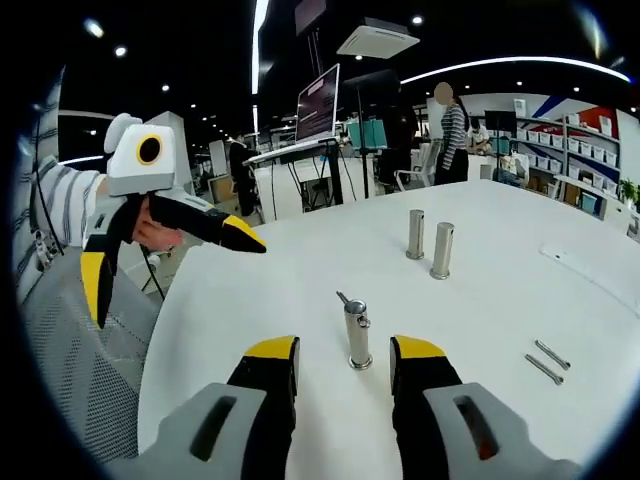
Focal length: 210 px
Is the spot at 485,300 less than 0.08 meters from the camera?
Answer: No.
i need the depth for the spot at 220,147
Answer: About 4.309 meters.
Depth of the spot at 233,404 from the viewer?
Answer: About 0.051 meters.
how far the spot at 485,300 from the spot at 233,404
Answer: About 0.239 meters.
What's the camera depth reading for the spot at 221,188?
Answer: About 4.273 meters.
Tell me how far it is between the spot at 220,147 and the spot at 221,188.
Answer: About 1.138 meters.
